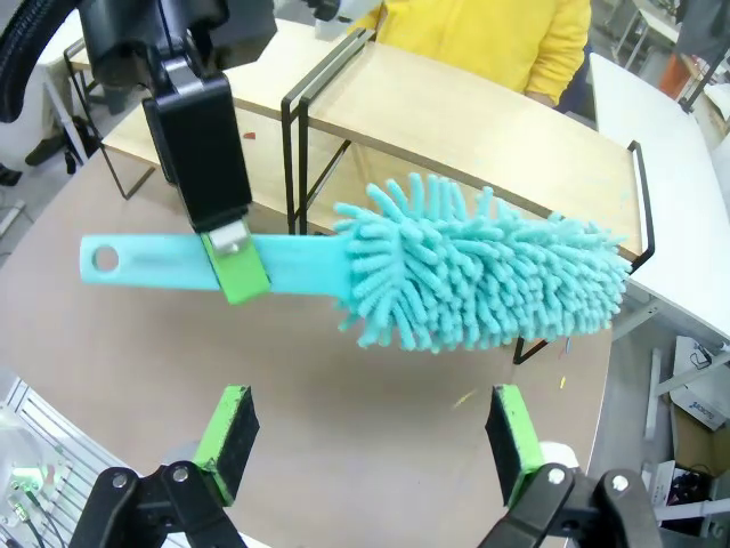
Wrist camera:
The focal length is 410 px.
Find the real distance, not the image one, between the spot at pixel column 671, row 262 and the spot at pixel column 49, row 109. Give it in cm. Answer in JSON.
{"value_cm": 277.1}
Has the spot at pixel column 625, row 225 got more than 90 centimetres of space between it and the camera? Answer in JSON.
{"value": false}
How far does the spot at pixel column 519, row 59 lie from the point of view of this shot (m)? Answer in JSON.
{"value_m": 0.775}
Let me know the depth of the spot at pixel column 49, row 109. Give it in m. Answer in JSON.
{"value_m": 1.618}
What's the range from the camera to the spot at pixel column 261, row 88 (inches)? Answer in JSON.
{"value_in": 16.6}
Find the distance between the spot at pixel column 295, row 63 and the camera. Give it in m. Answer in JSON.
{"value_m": 0.453}
